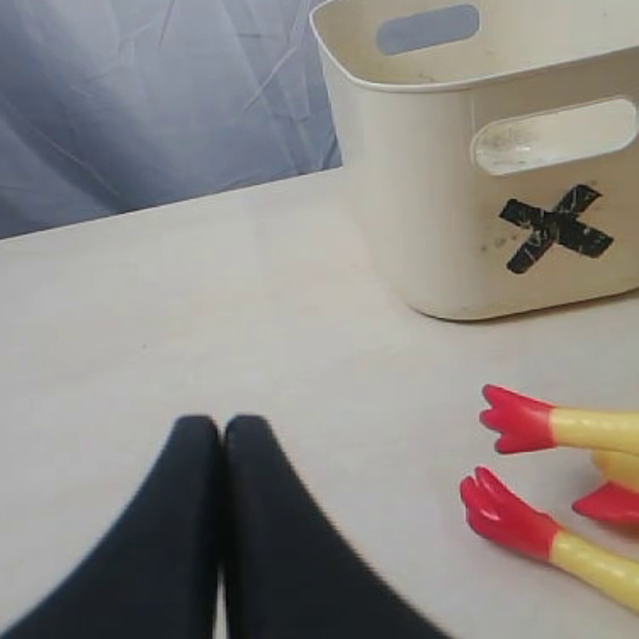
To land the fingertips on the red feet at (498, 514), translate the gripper eleven centimetres to the right, fourteen centimetres down and seventeen centimetres forward.
